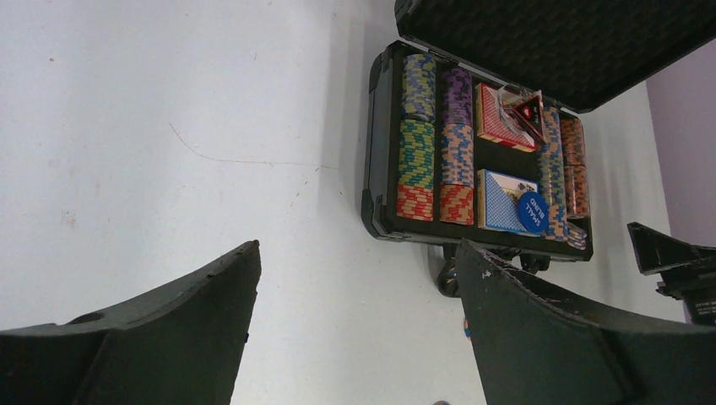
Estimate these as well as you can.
(1) How much extra depth does pixel (690, 286) have over pixel (154, 295) (mm)?
Solution: 378 mm
